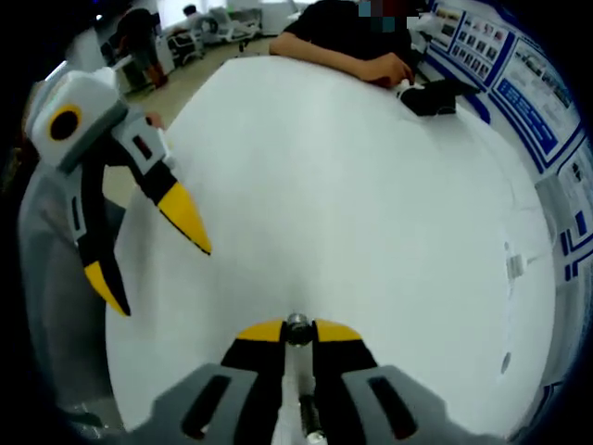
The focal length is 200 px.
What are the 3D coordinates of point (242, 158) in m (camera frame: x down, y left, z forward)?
(-0.083, 0.067, 0.211)

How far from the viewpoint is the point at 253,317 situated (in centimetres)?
15.0

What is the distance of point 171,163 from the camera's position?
101 mm

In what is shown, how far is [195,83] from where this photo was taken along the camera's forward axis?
60.86 inches

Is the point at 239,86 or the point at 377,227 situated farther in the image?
the point at 239,86

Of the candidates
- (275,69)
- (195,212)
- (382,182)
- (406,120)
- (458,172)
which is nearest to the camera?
(195,212)

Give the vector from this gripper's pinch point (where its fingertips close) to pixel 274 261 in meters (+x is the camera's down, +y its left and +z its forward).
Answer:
(-0.033, 0.026, 0.043)

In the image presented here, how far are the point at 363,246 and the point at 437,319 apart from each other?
120 millimetres

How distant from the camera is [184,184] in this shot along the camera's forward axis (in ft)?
0.637

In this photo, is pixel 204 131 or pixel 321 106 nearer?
pixel 204 131

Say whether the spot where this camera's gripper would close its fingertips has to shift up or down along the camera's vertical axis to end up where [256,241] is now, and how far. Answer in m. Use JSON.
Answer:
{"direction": "up", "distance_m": 0.050}

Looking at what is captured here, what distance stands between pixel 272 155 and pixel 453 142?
35.2cm

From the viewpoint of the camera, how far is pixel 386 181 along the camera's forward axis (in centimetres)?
21.1

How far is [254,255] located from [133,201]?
0.601 feet

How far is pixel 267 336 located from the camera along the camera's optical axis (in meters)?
0.080

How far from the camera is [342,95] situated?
0.921 feet

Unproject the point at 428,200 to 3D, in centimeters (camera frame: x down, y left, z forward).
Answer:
(-3.6, -16.2, 20.6)

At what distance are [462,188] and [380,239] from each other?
0.196m

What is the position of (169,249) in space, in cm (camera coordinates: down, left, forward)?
(2.1, 13.2, 16.5)

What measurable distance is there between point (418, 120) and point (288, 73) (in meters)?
0.273

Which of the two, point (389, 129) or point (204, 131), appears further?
point (389, 129)

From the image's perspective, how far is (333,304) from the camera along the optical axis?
15.8 cm

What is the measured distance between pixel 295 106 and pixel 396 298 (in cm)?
28.8

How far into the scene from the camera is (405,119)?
0.893ft

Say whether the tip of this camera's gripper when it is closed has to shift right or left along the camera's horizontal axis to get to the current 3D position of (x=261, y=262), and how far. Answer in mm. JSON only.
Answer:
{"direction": "left", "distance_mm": 37}

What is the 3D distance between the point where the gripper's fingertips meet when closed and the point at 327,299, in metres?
0.039

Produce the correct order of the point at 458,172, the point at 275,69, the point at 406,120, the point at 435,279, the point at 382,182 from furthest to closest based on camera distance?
the point at 275,69, the point at 406,120, the point at 458,172, the point at 382,182, the point at 435,279
